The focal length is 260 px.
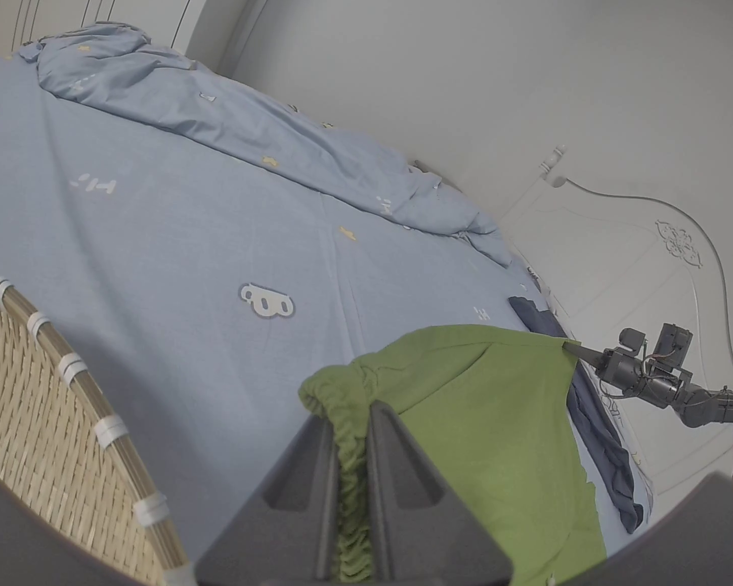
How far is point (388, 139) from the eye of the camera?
1.345 m

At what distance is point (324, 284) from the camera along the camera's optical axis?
0.935 feet

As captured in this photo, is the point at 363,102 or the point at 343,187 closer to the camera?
the point at 343,187

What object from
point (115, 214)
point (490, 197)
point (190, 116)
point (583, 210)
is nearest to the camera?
point (115, 214)

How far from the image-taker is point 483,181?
1438mm

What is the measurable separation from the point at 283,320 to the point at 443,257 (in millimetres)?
433

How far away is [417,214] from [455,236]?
0.217m

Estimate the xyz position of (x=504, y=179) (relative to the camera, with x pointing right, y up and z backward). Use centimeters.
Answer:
(77.5, 61.8, -128.4)

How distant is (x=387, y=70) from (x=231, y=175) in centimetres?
125.6

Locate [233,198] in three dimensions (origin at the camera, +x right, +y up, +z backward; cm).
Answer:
(-16.3, 11.6, -28.7)

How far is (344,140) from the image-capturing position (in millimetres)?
566

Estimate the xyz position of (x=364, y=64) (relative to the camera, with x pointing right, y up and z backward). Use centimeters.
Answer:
(0.4, 112.8, -102.1)

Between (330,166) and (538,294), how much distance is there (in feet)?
3.019

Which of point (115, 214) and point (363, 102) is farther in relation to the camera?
point (363, 102)

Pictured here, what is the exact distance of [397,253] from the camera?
1.454 ft

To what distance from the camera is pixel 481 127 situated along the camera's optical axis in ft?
4.526

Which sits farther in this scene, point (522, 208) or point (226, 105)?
point (522, 208)

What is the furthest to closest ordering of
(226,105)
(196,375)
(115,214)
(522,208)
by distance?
(522,208)
(226,105)
(115,214)
(196,375)

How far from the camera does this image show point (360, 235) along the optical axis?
0.407 m

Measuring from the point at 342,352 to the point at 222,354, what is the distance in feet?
0.350

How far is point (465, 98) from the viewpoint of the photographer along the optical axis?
1.225 meters

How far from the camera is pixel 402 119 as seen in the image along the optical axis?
127.5 cm

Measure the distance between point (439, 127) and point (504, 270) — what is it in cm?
102.4
